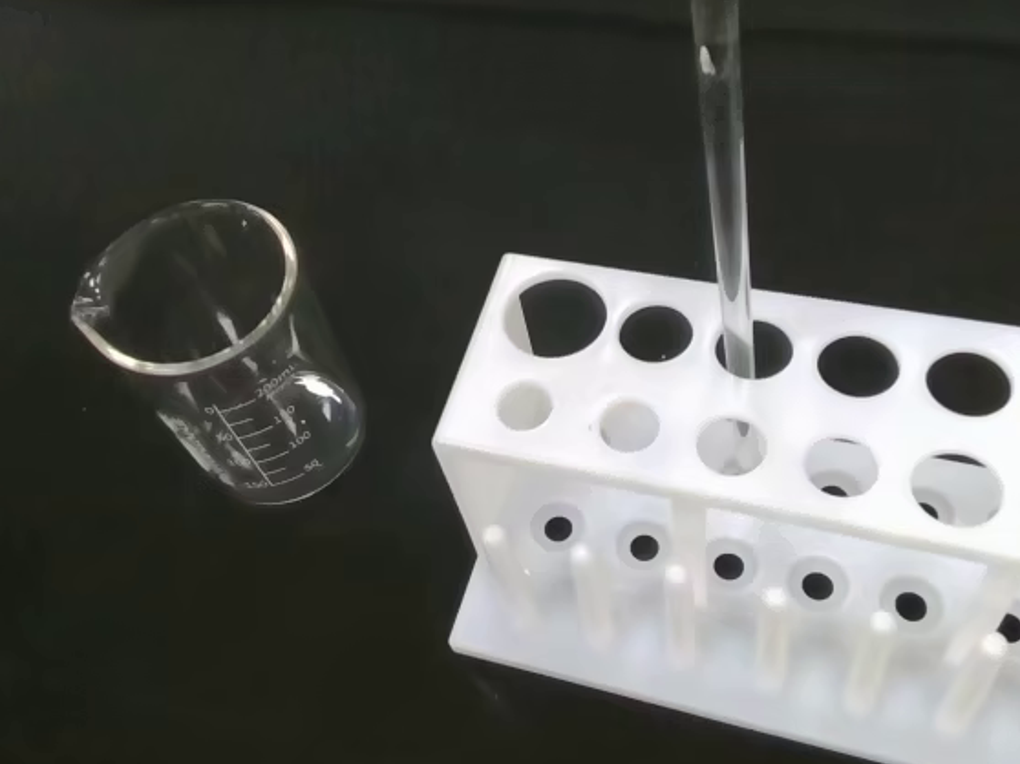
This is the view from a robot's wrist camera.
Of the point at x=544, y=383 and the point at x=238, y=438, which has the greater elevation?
The point at x=544, y=383.
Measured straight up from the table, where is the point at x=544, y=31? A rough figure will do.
0 cm.
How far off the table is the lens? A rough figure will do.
36 cm.
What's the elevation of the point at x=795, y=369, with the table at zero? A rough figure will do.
9 cm.
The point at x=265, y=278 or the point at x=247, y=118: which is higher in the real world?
The point at x=265, y=278.
